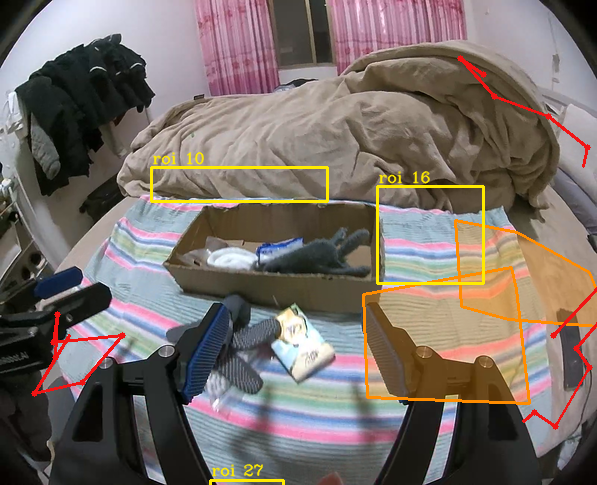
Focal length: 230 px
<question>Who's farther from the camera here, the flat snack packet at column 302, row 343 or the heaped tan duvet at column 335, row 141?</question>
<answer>the heaped tan duvet</answer>
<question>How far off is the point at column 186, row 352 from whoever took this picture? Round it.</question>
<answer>about 7 centimeters</answer>
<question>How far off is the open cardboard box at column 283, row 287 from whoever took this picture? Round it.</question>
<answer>about 22 centimeters</answer>
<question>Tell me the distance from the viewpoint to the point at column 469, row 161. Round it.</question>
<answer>about 30 centimeters</answer>
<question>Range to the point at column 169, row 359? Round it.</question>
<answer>about 7 centimeters</answer>
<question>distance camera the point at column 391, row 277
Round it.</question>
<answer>about 28 centimeters</answer>
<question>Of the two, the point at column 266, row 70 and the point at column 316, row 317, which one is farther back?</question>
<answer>the point at column 266, row 70</answer>
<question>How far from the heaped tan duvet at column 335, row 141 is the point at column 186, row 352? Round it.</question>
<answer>about 38 centimeters</answer>
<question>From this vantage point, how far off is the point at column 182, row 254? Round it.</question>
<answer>about 28 centimeters</answer>
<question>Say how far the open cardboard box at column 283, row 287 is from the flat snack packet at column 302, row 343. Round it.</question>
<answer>about 6 centimeters</answer>
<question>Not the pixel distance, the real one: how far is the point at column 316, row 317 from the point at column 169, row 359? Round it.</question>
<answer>about 20 centimeters</answer>
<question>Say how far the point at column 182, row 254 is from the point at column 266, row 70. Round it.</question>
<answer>about 268 centimeters</answer>
